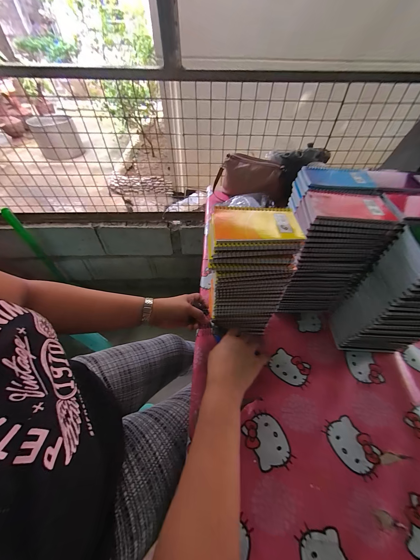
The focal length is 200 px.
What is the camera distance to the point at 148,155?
0.91 meters

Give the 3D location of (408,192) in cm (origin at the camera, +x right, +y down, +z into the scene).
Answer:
(39.0, -17.3, 40.3)

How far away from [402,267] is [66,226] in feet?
4.46

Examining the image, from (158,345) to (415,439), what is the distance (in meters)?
0.61

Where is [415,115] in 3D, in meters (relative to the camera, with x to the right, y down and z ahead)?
(0.815, -0.651, 0.812)

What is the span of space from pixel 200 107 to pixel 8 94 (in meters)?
0.68

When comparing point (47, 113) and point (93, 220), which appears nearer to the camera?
point (47, 113)

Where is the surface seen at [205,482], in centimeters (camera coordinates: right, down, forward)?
(-0.5, 22.7, 23.0)

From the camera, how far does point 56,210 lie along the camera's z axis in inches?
42.42

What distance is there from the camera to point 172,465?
36.7 centimetres

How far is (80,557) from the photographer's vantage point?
9.22 inches

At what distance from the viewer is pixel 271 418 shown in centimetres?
40.1

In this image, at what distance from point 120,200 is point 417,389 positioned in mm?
1256

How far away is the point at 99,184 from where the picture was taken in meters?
0.97

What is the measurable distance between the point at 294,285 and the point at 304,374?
7.78 inches

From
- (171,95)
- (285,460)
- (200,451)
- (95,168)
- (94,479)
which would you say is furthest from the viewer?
(95,168)

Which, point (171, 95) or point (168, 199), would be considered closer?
point (171, 95)

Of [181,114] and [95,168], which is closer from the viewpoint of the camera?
[181,114]

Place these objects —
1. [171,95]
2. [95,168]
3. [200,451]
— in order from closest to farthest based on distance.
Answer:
1. [200,451]
2. [171,95]
3. [95,168]

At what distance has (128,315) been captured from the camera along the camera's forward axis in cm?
40.1

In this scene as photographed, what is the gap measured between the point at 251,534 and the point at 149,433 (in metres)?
0.22

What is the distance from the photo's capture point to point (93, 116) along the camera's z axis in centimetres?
79.0

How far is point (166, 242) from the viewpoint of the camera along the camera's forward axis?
46.34 inches
